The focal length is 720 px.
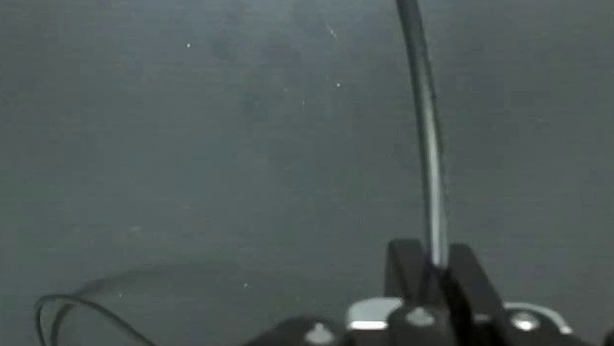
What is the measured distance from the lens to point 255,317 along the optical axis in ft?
1.55

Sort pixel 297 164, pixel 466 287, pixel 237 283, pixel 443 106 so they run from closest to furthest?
pixel 466 287 → pixel 443 106 → pixel 297 164 → pixel 237 283

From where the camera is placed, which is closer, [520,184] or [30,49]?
[520,184]

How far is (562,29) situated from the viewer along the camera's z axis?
14.76 inches

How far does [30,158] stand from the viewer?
0.46m

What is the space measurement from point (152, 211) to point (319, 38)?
15.5cm

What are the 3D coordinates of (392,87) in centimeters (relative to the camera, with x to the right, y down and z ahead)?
(4.7, -4.7, 40.2)

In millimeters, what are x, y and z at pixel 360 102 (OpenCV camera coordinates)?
(30, -39, 408)

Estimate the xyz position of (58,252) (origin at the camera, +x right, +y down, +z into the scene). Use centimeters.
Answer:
(-16.8, 5.4, 48.2)

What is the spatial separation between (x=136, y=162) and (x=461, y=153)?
0.20m

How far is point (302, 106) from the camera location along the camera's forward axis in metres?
0.41

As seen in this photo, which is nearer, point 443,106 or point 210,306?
point 443,106

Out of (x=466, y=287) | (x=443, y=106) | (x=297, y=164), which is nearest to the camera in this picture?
(x=466, y=287)

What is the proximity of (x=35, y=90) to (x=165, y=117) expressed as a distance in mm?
83

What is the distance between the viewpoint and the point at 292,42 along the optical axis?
40.3 centimetres

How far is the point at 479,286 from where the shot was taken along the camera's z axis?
0.14 meters

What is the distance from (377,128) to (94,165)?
0.18 m

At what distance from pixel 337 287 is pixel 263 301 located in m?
0.05

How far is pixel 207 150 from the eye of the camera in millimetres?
435

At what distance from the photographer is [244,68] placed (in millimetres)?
413

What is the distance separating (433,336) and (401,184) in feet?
0.99

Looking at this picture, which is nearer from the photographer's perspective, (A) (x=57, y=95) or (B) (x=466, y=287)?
(B) (x=466, y=287)

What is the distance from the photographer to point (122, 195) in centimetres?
45.7
